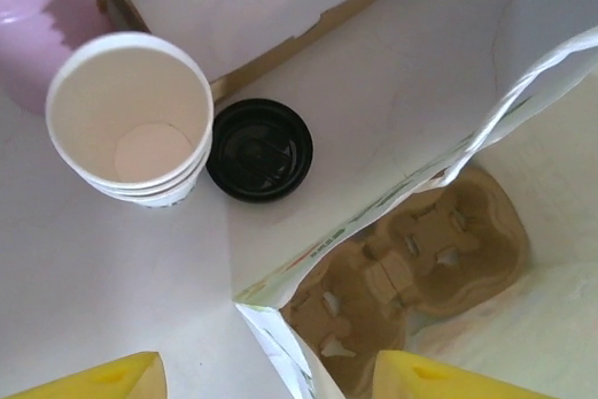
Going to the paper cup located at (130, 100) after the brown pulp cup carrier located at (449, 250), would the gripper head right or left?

left

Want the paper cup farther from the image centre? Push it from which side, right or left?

right

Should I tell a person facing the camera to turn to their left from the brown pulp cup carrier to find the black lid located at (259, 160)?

no

